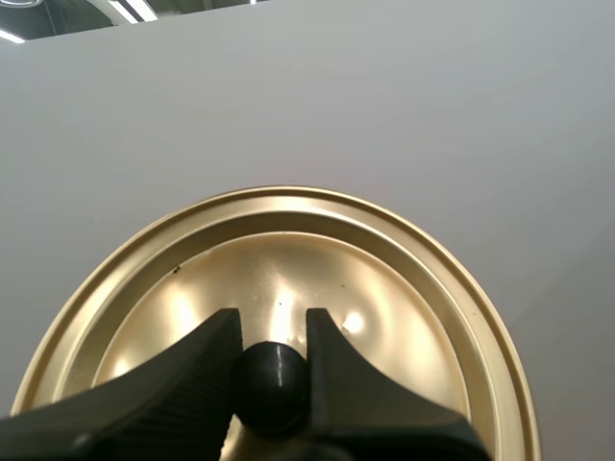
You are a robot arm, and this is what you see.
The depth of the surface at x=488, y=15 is 44.4 centimeters.
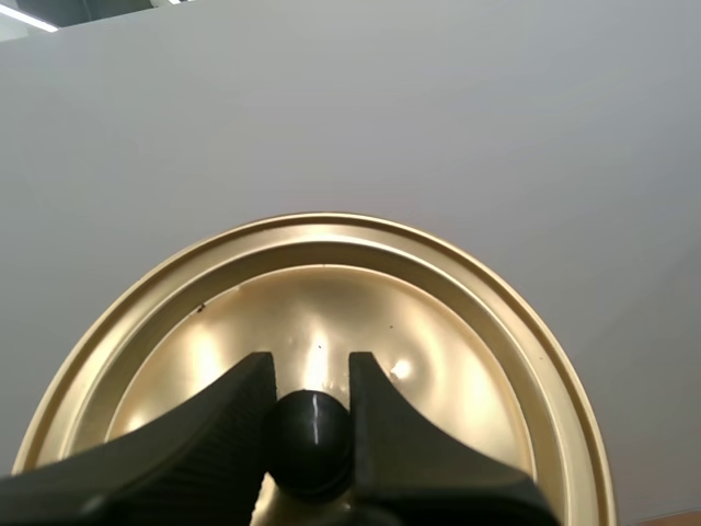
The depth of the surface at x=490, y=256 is 49.8 centimeters.
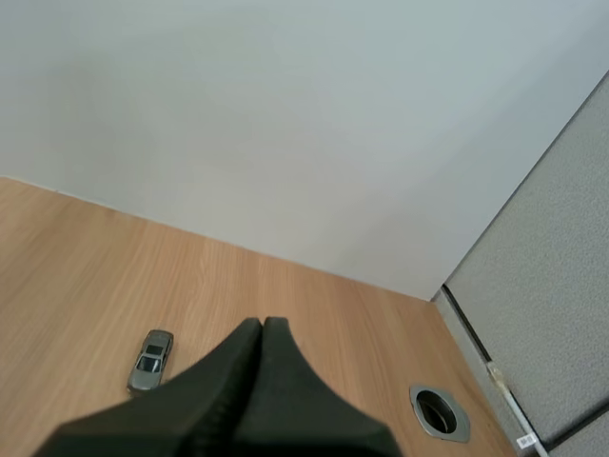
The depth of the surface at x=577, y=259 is 45.1 centimeters.
